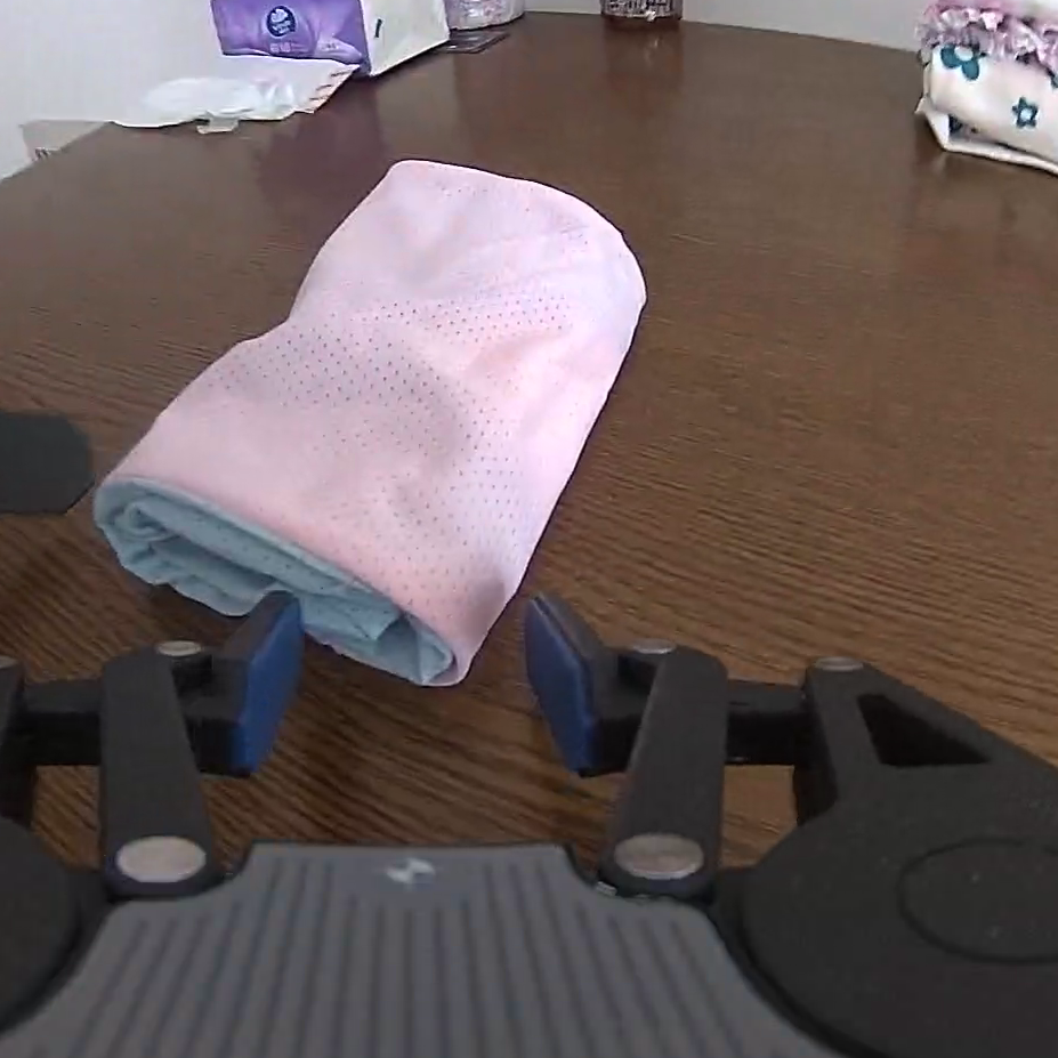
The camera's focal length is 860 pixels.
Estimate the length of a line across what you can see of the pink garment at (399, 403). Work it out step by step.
True size ≈ 7.7 cm
Edges: (258, 336), (565, 482)
Apparent size = sqrt((565 - 258)^2 + (482 - 336)^2) = 340 px
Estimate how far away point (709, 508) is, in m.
0.204
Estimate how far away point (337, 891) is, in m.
0.052
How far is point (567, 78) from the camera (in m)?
0.498
